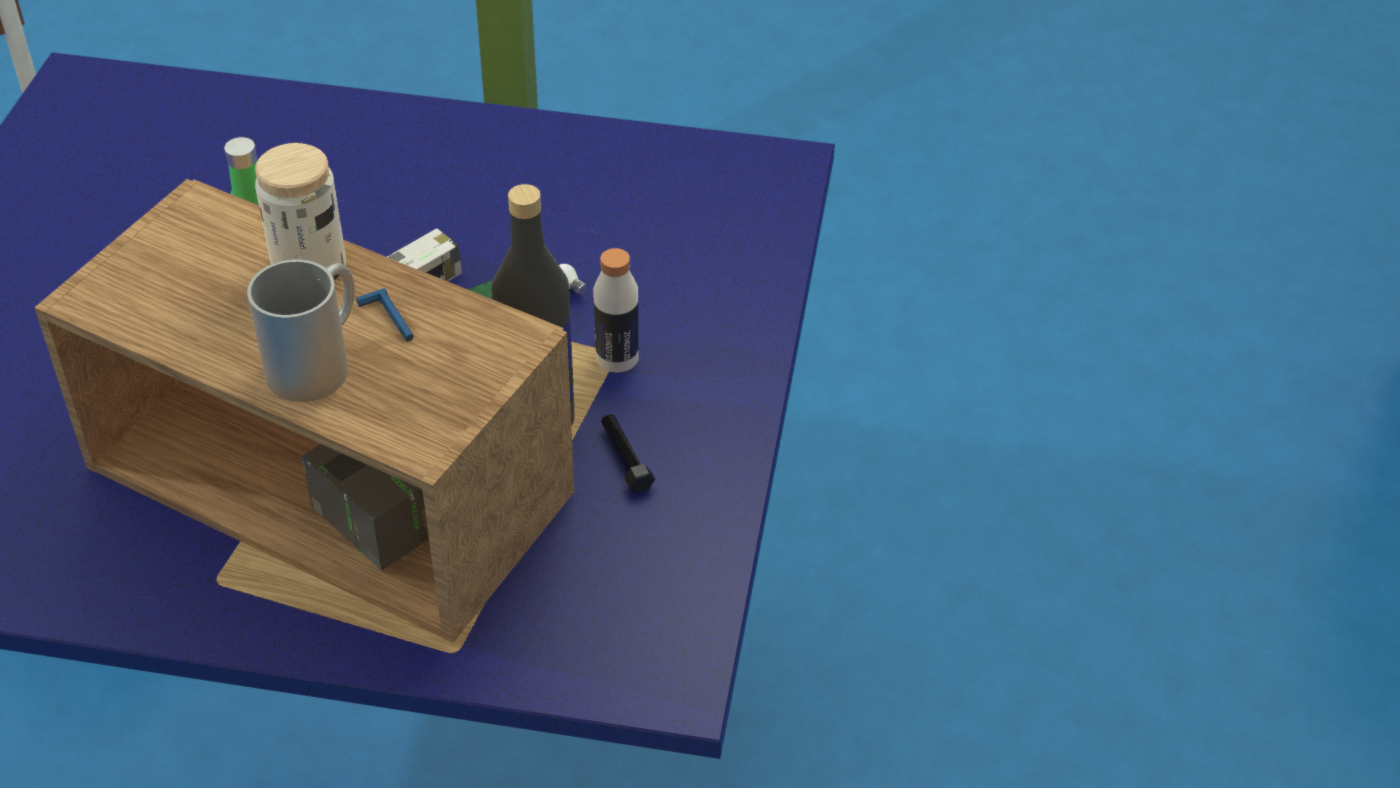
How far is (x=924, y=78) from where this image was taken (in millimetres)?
3955

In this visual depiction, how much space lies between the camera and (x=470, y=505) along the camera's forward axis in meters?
1.68

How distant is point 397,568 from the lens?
1805 millimetres

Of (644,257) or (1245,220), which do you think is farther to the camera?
(1245,220)

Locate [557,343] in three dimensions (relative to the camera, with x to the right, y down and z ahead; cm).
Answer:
(-13.2, -4.7, 172.5)

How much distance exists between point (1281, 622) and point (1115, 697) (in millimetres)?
322

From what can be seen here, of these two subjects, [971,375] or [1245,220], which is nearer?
[971,375]

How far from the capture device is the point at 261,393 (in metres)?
1.67

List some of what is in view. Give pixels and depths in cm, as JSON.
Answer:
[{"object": "bolt", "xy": [635, 470], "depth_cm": 188.3}, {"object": "bottle", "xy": [616, 313], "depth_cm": 195.3}]

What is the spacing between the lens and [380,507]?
5.773 feet

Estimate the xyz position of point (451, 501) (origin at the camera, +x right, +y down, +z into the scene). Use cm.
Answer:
(-21.9, 9.5, 164.4)

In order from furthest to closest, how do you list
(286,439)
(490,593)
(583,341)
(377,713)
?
(377,713)
(583,341)
(286,439)
(490,593)

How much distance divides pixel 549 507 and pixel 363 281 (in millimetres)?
287

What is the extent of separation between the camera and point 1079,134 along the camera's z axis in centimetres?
382.9

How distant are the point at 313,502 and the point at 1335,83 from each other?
284.2 centimetres

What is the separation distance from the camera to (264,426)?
193.4cm

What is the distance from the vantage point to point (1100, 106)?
12.784 ft

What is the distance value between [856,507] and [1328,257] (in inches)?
44.94
